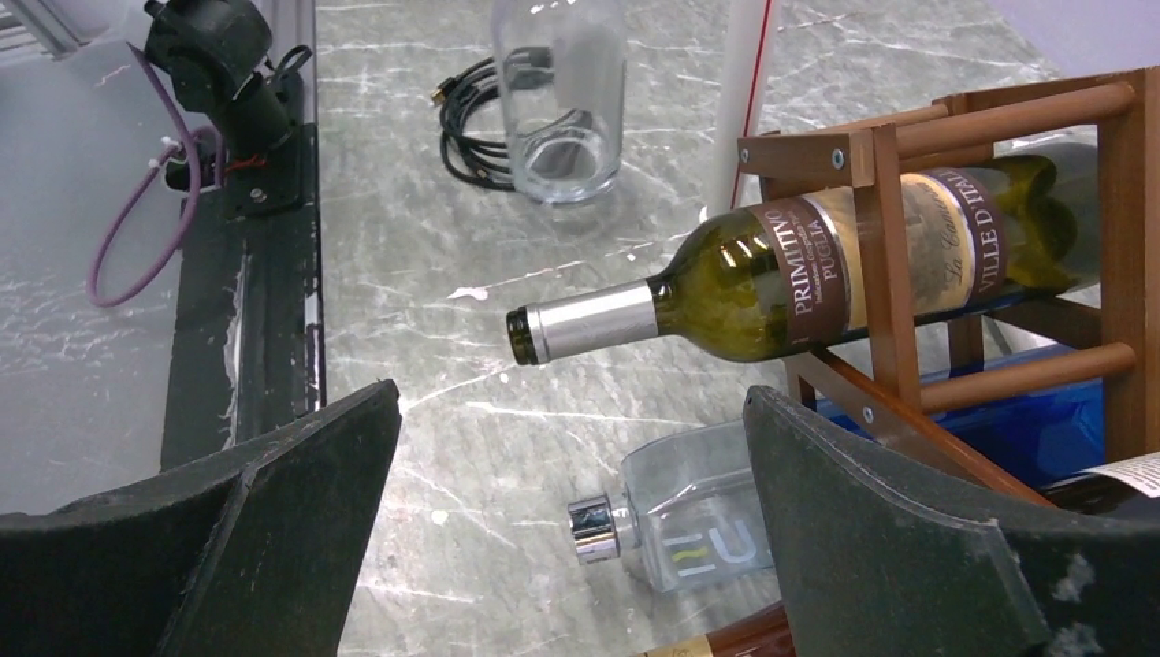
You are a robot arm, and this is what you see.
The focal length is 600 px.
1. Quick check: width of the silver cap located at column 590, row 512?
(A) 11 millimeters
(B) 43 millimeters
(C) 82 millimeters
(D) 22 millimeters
(D) 22 millimeters
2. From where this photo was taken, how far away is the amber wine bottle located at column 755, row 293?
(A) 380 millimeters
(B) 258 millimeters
(B) 258 millimeters
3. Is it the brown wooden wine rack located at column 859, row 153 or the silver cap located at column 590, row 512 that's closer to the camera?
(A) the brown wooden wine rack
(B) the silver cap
(A) the brown wooden wine rack
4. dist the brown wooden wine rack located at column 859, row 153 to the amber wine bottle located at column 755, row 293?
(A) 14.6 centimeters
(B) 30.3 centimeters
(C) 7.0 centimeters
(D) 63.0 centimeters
(C) 7.0 centimeters
